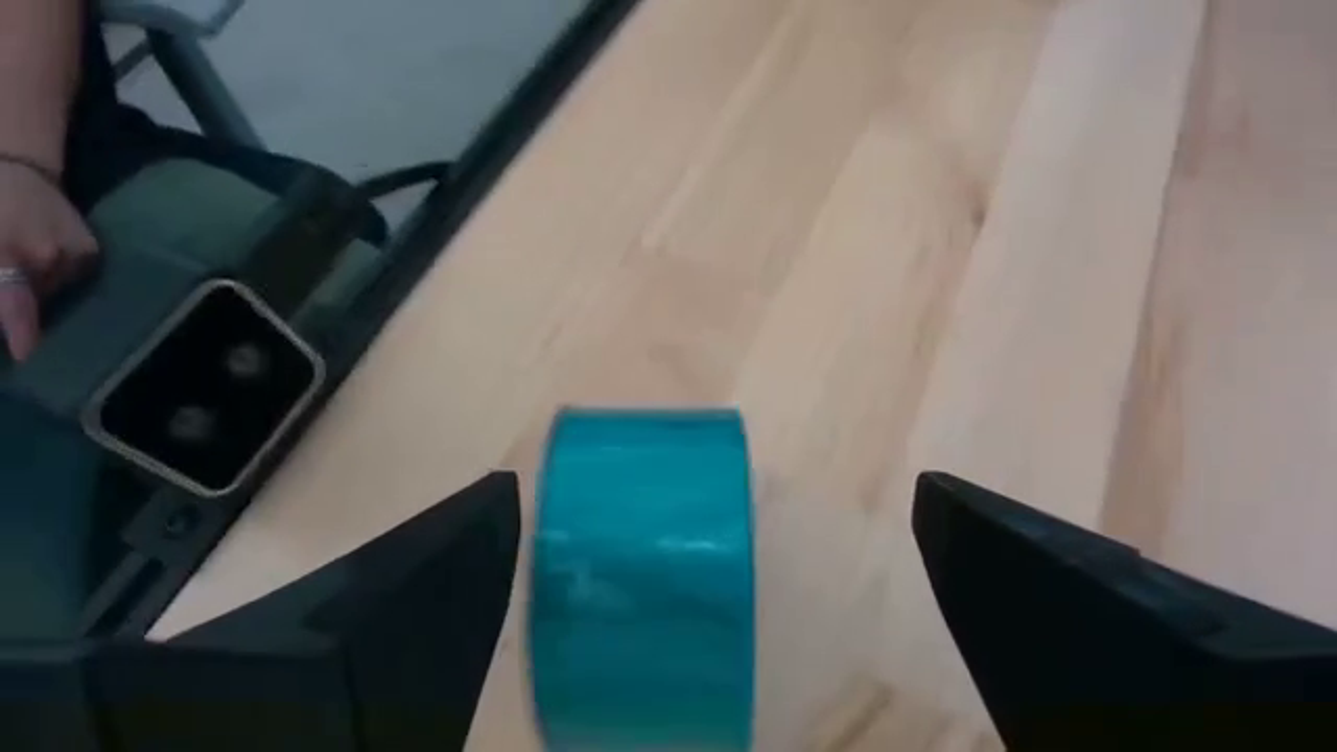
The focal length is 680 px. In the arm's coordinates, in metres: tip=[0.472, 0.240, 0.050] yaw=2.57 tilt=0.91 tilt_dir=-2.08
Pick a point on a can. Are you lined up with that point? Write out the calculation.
Can: pixel (644, 565)
Going straight down, the gripper lands at: (731, 500)
Gap right in the image: about -0.015 m
Gap up in the image: about -0.011 m
Image right, in the arm's axes = (cos(yaw), sin(yaw)) = (cos(2.57), sin(2.57)) = (-0.841, 0.541)
Image up, in the arm's axes = (-sin(yaw), cos(yaw)) = (-0.541, -0.841)
Move = gap right * image right + gap up * image up = -0.015 * (-0.841, 0.541) + (-0.011) * (-0.541, -0.841) = (0.019, 0.001) m
New position = tip + move = (0.472, 0.240) + (0.019, 0.001) = (0.491, 0.241) m
Length of the move = sqrt(0.019^2 + 0.001^2) = 0.019 m
Lined up (within 0.02 m)? 0.019 < 0.02, so yes
